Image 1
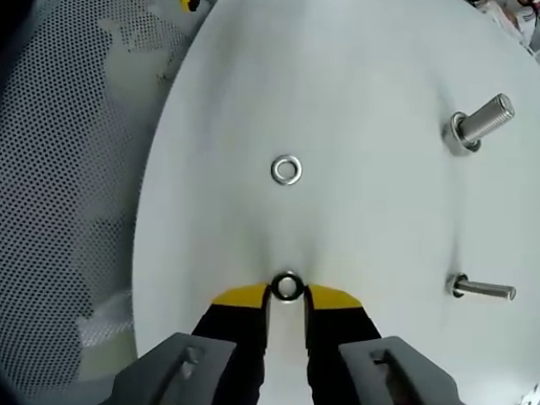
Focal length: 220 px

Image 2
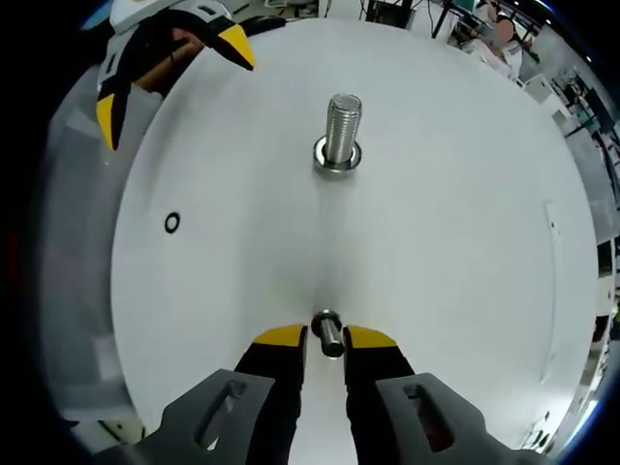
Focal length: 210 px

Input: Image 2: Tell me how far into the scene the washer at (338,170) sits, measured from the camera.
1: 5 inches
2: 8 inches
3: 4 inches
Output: 1
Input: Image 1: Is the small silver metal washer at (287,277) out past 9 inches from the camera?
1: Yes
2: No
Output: 2
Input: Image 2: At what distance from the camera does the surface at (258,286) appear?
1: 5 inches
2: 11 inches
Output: 1
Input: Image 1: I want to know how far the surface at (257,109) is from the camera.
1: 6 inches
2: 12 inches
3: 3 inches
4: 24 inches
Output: 1
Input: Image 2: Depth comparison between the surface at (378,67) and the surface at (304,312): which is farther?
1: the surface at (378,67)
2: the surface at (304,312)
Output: 1
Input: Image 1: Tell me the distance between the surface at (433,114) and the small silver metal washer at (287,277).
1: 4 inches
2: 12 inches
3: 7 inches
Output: 3
